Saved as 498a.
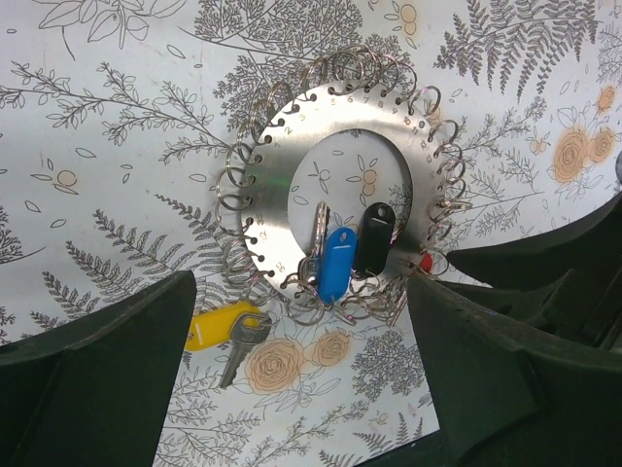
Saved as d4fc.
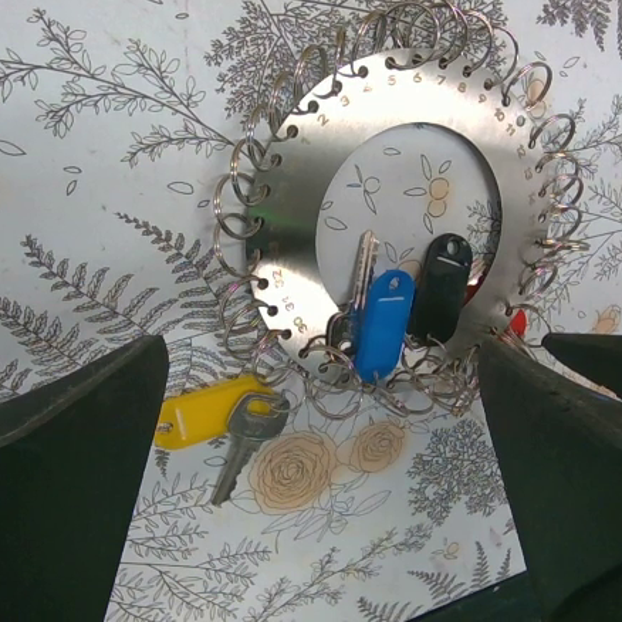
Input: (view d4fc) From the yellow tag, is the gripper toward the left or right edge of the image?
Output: Right.
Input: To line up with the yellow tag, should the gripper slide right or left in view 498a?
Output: Left.
